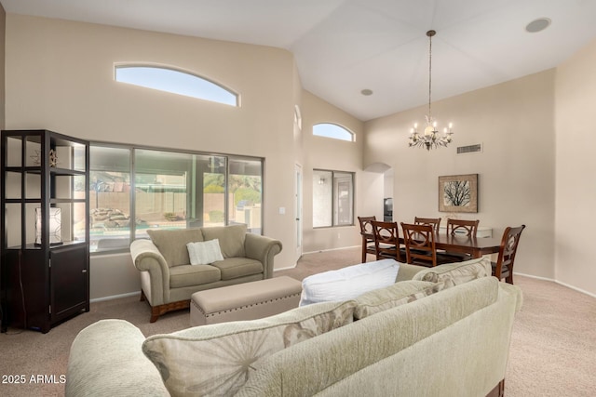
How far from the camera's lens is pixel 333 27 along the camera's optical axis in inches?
171

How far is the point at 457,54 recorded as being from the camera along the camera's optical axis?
4.64 metres

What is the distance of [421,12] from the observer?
12.5 ft

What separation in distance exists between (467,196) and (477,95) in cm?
198

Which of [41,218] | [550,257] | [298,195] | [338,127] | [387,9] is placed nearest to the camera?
[41,218]

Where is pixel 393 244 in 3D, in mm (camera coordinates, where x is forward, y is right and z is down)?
(4285, 1422, 680)

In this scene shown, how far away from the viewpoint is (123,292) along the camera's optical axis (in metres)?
3.89

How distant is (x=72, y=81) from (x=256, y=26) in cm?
255

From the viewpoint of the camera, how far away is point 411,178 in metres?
6.71

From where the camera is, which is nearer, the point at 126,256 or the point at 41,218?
the point at 41,218

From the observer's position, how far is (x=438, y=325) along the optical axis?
126 centimetres

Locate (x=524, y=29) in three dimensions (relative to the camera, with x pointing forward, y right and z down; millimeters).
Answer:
(3906, 3079, -2301)

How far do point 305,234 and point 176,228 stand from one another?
3.25m

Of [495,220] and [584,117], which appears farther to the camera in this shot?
[495,220]

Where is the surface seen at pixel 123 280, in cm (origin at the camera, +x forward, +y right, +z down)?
(389, -236, 111)

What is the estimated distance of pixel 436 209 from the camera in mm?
6211

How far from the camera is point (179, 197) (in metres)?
4.46

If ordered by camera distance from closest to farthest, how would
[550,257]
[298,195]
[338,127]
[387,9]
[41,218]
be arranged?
[41,218] → [387,9] → [550,257] → [298,195] → [338,127]

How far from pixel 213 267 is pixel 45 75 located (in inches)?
122

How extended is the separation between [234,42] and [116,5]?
1749 millimetres

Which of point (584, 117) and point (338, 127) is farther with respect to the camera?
point (338, 127)

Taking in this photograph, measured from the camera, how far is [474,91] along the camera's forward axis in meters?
5.64

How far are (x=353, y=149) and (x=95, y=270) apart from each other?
6.20m
